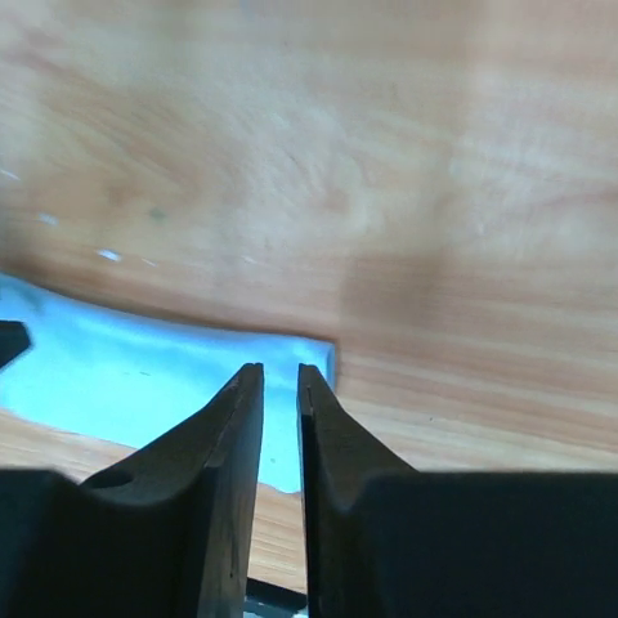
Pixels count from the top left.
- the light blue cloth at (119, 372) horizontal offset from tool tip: 6.5cm left.
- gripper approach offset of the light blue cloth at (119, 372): 3.8cm.
